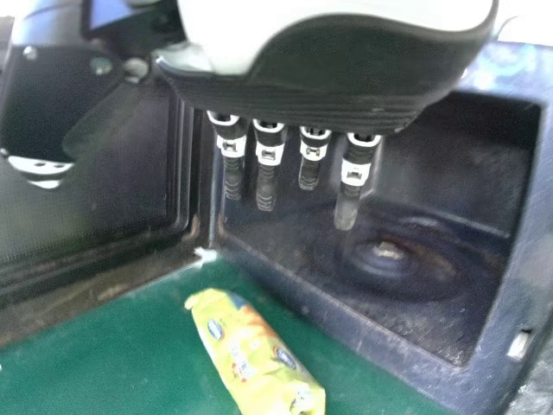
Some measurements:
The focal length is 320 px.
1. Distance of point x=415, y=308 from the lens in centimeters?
It's roughly 26.9 centimeters from the lens.
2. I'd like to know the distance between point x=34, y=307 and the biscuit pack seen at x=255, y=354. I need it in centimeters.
Straight line: 20.1 centimeters.
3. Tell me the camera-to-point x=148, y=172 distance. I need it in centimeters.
Roughly 30.7 centimeters.
